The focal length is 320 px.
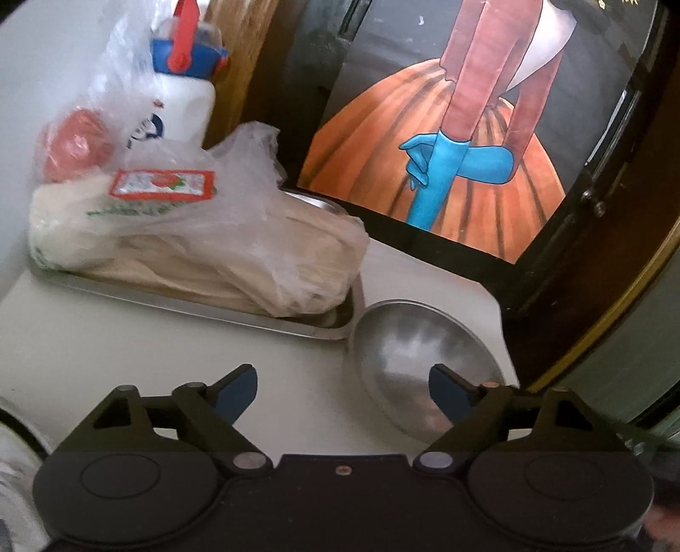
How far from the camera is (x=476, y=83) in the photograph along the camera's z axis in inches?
18.48

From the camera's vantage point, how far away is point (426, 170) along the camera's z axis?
60.1cm

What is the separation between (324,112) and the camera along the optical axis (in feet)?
1.695

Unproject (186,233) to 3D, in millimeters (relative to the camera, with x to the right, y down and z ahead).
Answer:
(-107, -41, 197)

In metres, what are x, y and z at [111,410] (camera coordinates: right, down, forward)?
(-0.066, 0.034, 0.068)

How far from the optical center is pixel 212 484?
49 mm

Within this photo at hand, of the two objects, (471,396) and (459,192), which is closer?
(471,396)

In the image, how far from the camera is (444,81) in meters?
0.471

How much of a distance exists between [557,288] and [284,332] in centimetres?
84.5

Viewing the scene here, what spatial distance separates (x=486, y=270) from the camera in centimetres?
79.8

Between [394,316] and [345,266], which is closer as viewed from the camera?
[394,316]

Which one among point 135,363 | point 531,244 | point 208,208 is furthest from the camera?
point 531,244

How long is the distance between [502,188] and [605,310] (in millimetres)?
403

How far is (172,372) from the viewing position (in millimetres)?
183

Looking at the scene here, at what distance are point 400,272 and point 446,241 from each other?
41.8cm

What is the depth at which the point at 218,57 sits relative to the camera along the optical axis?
229mm

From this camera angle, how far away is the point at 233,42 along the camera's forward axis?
0.246 metres

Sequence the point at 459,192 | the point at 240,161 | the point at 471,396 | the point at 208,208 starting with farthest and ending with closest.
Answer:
the point at 459,192 > the point at 240,161 > the point at 208,208 > the point at 471,396

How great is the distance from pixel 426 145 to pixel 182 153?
487 millimetres

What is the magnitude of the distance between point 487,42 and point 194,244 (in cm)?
60.7

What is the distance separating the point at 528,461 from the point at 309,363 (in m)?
0.192

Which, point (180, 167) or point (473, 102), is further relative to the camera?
point (473, 102)

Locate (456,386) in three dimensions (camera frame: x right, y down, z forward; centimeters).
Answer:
(4.3, 3.5, 11.1)
